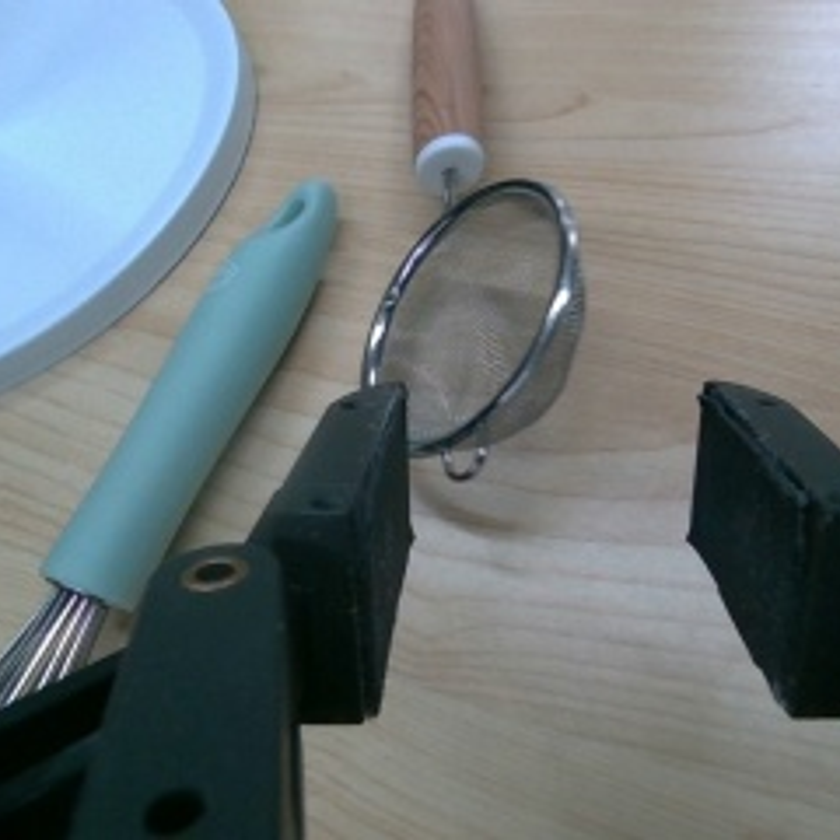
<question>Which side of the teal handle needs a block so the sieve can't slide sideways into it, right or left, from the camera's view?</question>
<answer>right</answer>
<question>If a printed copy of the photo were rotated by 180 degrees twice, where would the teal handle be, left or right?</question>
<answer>left</answer>
